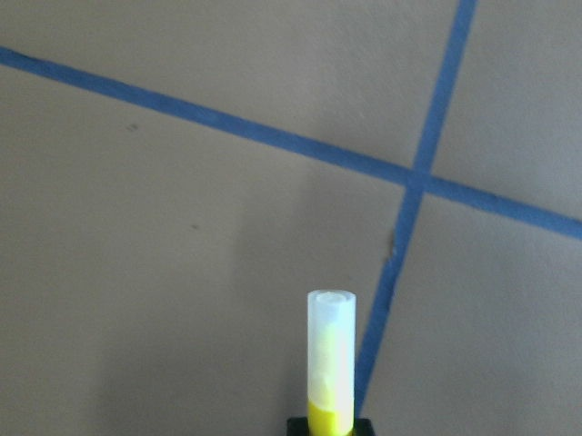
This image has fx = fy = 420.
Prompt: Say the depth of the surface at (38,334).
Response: 23.2 cm

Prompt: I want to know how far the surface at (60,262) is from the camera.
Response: 23.3 cm

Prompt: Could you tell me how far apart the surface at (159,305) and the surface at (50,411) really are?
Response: 8.4 cm

